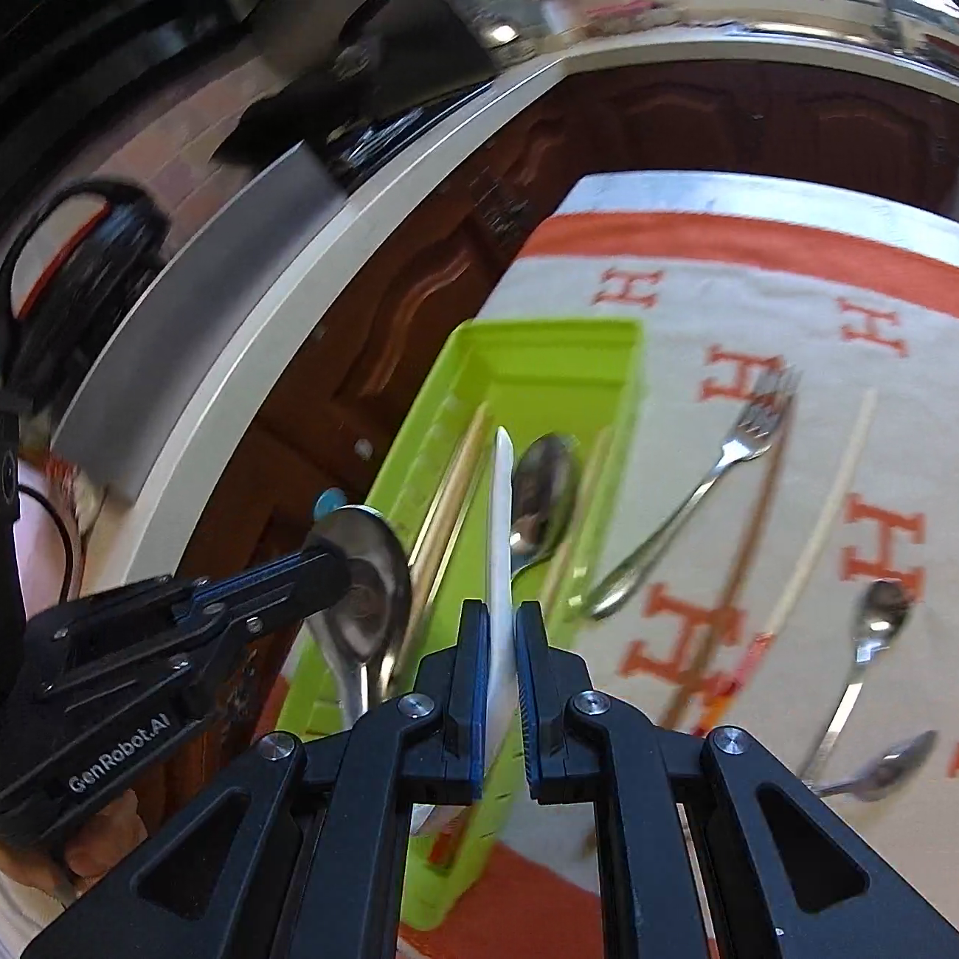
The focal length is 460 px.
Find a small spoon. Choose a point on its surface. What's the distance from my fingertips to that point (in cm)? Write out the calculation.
Where the fingertips would meet: at (501, 632), depth ≈ 12.9 cm
Small spoon: at (544, 484), depth ≈ 21.1 cm
Forward = object depth - fingertip depth = 21.1 - 12.9 = 8.2 cm
Right of the fingertips ≈ 2.1 cm
Down from the fingertips ≈ -4.7 cm
Total distance = √(forward² + right² + down²) = √(8.2² + 2.1² + (-4.7)²) = 9.7 cm
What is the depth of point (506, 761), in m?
0.15
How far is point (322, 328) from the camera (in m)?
0.35
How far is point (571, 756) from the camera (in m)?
0.07
